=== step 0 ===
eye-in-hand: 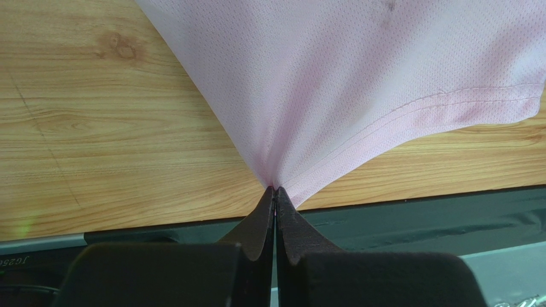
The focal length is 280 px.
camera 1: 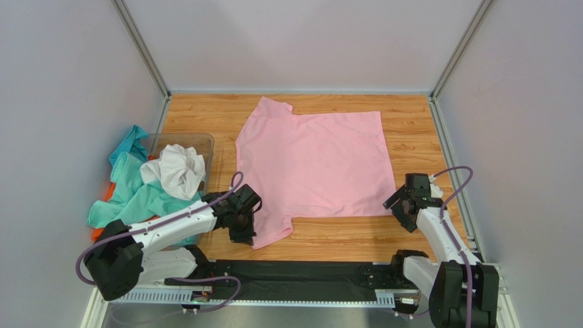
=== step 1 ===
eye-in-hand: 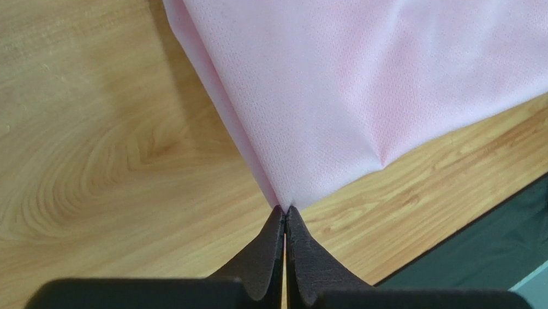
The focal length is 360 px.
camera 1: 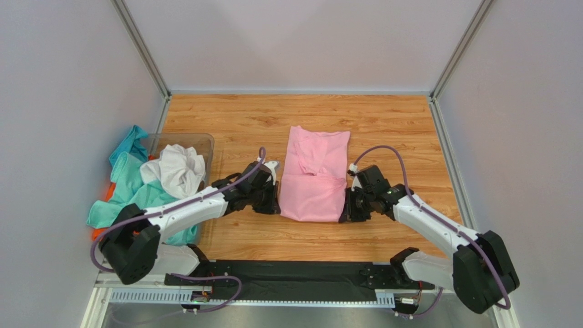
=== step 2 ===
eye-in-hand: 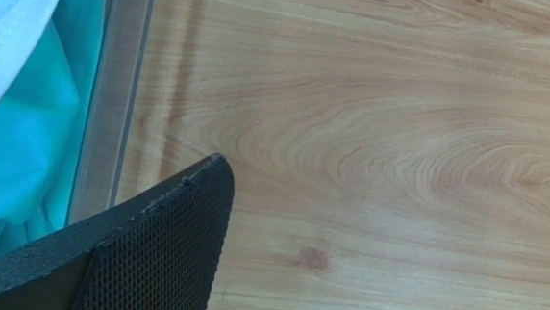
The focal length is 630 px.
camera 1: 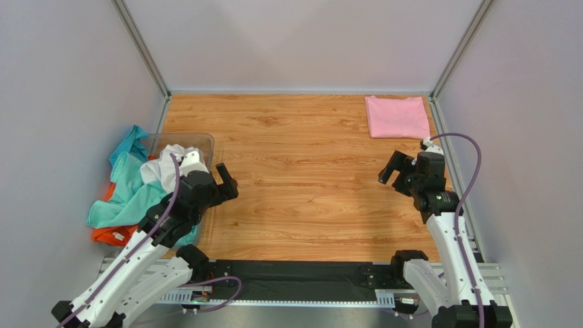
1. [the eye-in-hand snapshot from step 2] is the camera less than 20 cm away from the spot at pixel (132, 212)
Yes.
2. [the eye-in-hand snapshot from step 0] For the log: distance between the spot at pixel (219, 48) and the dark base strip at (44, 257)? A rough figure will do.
Around 17 cm.
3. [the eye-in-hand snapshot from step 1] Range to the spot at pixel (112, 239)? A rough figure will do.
Around 18 cm.
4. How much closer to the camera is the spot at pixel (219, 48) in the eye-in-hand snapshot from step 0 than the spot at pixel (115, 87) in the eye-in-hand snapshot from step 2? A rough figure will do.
12 cm.
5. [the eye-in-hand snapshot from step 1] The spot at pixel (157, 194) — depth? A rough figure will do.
Around 18 cm.
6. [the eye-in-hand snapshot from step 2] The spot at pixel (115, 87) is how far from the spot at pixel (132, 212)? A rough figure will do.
Around 12 cm.
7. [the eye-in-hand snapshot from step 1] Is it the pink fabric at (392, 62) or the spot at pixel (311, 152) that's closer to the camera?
The spot at pixel (311, 152).
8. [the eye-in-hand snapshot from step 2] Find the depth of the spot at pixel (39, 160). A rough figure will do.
Around 24 cm.
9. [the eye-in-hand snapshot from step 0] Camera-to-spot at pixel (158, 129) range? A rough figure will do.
Around 13 cm.
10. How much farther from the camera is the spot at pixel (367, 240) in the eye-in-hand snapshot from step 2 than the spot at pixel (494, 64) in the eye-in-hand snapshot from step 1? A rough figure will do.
14 cm.
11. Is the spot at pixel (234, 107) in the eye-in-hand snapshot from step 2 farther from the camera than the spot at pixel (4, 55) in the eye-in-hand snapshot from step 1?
Yes.
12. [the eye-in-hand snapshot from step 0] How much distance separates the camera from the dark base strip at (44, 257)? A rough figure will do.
Around 17 cm.
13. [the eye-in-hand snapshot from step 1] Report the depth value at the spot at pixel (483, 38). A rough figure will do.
Around 19 cm.
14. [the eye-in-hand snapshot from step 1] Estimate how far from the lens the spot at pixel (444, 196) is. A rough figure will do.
Around 27 cm.
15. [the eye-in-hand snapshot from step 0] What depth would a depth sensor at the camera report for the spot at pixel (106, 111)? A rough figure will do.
Around 12 cm.
